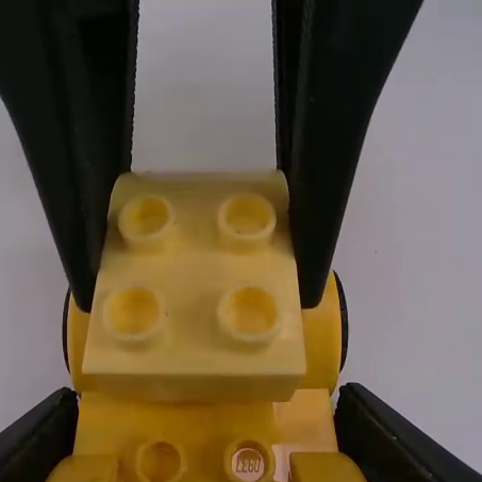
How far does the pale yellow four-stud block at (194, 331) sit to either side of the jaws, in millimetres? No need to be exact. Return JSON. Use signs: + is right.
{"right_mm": -3}
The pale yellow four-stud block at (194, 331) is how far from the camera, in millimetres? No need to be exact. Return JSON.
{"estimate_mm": 65}
